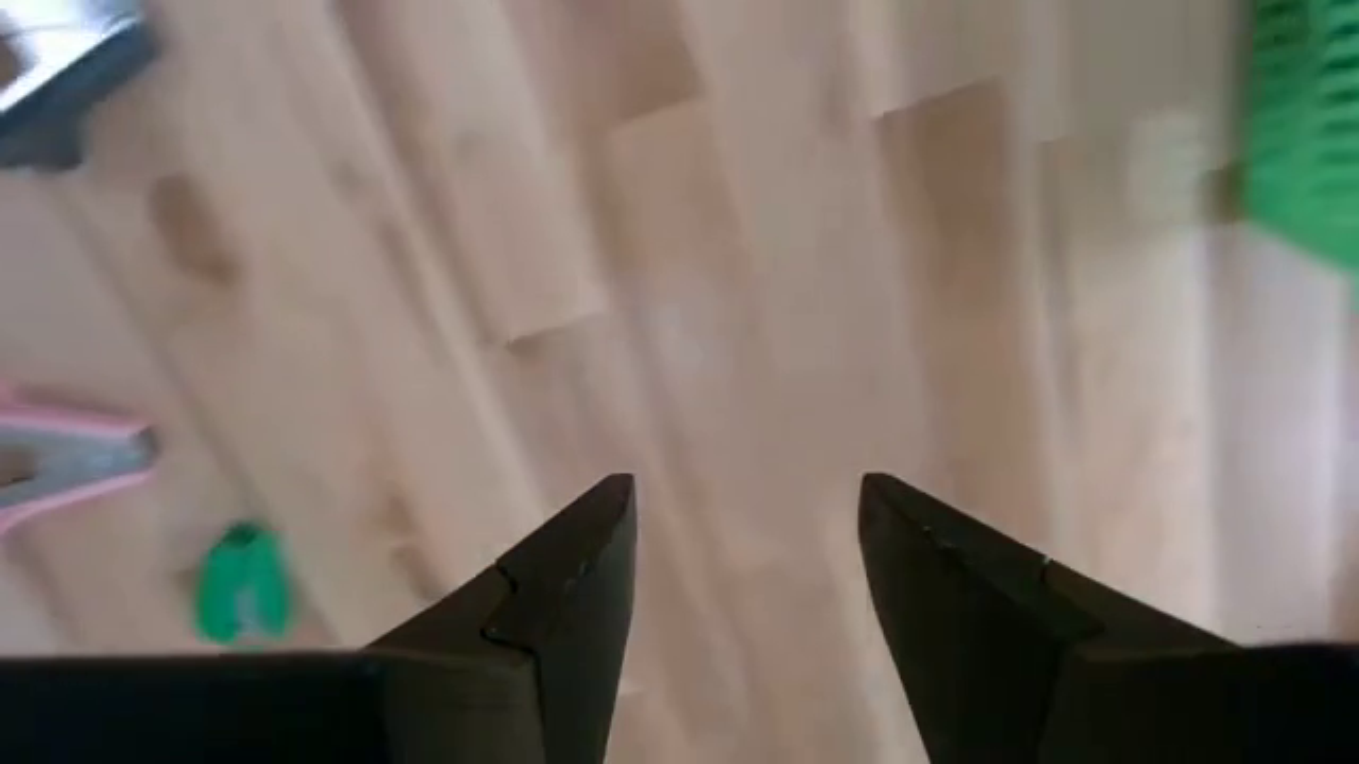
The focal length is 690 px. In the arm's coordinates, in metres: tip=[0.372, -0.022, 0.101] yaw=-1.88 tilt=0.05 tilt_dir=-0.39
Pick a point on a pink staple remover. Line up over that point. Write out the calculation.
Pink staple remover: pixel (81, 455)
Going straight down, the gripper lands at: (727, 336)
Offset right in the image ~ -0.194 m
Offset up in the image ~ -0.033 m
Image right, in the arm's axes = (cos(yaw), sin(yaw)) = (cos(-1.88), sin(-1.88)) = (-0.304, -0.953)
Image up, in the arm's axes = (-sin(yaw), cos(yaw)) = (0.953, -0.304)
Move = offset right * image right + offset up * image up = -0.194 * (-0.304, -0.953) + (-0.033) * (0.953, -0.304) = (0.028, 0.195) m
New position = tip + move = (0.372, -0.022) + (0.028, 0.195) = (0.400, 0.173) m
Distance to move = sqrt(0.028**2 + 0.195**2) = 0.197 m
Lined up before moving (within 0.02 m)? 0.197 >= 0.02, so no
